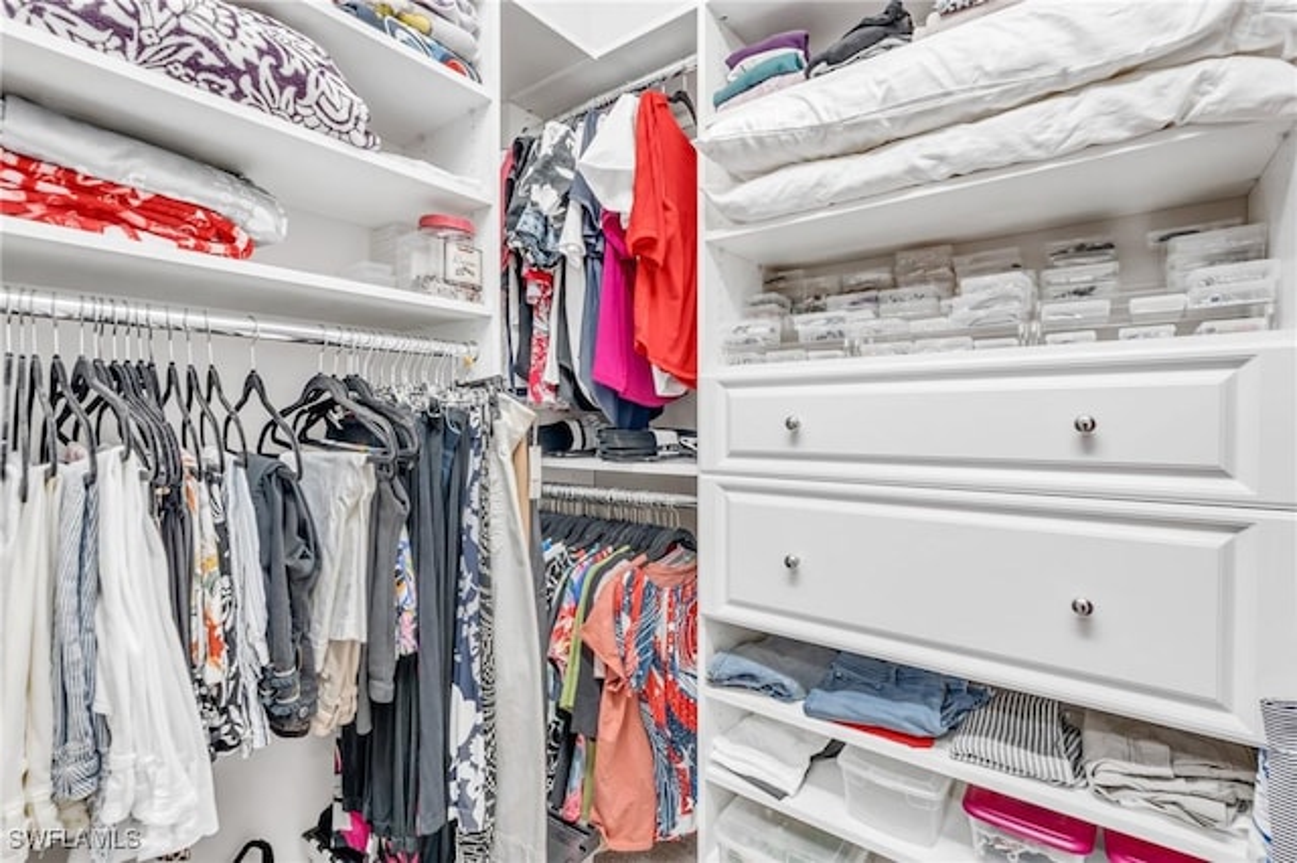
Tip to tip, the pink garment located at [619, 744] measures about 0.56 meters.
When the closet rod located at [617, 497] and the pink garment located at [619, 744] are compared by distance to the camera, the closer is the pink garment.
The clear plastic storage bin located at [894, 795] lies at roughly 1.31 meters from the camera.
